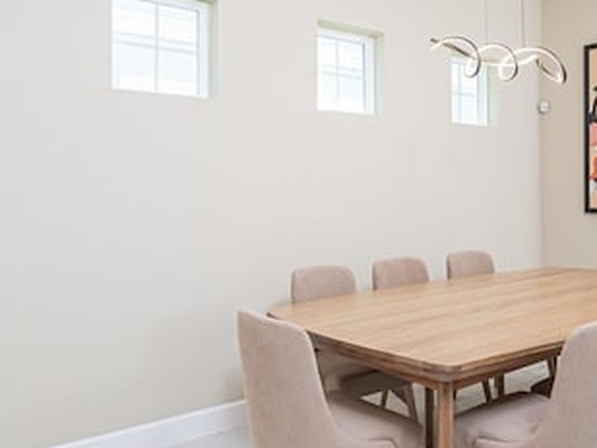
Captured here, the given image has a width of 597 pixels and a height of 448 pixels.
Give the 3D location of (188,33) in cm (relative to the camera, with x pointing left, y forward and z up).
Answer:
(60, 334, 107)

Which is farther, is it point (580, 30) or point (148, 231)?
point (580, 30)

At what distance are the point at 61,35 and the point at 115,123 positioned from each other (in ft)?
1.52

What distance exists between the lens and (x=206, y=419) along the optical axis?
331 centimetres

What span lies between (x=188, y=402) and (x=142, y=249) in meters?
0.87

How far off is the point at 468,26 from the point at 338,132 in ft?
5.20

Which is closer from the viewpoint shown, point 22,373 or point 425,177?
point 22,373

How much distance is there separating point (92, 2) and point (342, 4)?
62.7 inches

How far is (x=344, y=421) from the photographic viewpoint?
80.2 inches

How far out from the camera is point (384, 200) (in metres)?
4.04

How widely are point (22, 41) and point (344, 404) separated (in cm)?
211

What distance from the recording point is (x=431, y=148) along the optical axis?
169 inches

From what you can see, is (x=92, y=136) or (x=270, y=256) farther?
(x=270, y=256)

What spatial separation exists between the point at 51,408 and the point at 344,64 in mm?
2670

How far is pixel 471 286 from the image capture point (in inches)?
121

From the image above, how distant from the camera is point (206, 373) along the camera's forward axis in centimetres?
333

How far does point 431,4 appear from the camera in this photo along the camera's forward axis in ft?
13.9

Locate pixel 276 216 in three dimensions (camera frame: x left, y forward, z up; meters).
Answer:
(0.12, 3.54, 0.05)

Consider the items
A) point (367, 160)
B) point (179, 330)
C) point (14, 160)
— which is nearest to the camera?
point (14, 160)

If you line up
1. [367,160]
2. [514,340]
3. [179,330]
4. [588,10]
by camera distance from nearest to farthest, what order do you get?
[514,340] → [179,330] → [367,160] → [588,10]

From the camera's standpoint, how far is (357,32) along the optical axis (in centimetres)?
398

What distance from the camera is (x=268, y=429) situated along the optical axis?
1905 millimetres

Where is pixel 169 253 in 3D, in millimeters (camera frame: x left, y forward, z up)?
(665, 3181, -147)
